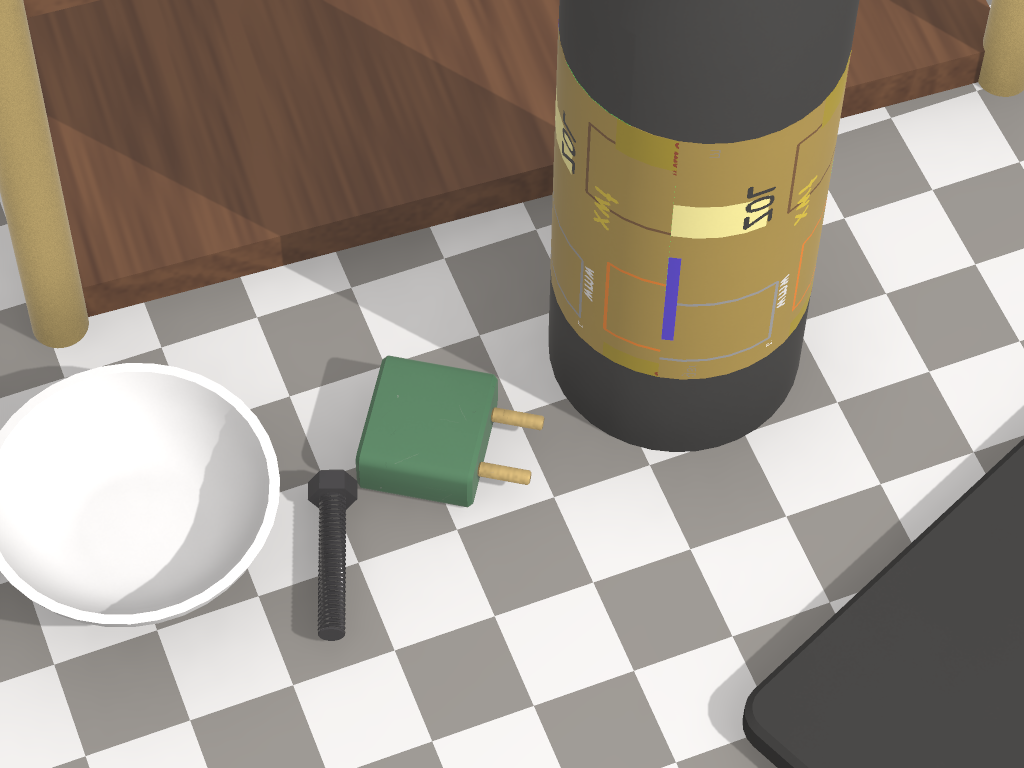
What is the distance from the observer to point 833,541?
2.795 ft

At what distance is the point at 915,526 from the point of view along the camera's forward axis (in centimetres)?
85.5

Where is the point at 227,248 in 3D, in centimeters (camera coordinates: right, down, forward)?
(-8.6, -4.1, 88.7)

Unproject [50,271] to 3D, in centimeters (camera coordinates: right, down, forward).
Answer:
(-13.4, -3.3, 85.2)

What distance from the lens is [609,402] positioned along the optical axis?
0.856 m

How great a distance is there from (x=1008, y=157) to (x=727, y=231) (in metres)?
0.185

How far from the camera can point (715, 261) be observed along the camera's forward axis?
785 mm

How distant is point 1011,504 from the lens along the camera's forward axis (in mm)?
845

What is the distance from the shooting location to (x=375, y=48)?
928mm

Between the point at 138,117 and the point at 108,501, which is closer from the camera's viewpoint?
the point at 108,501

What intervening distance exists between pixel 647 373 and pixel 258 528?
11.8 centimetres

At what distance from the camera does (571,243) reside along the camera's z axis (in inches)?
31.94

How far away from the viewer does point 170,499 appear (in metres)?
0.853

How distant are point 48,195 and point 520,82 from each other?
16.9cm

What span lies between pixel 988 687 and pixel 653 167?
0.588ft

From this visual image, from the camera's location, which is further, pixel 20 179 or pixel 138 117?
pixel 138 117

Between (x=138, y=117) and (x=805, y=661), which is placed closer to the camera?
(x=805, y=661)
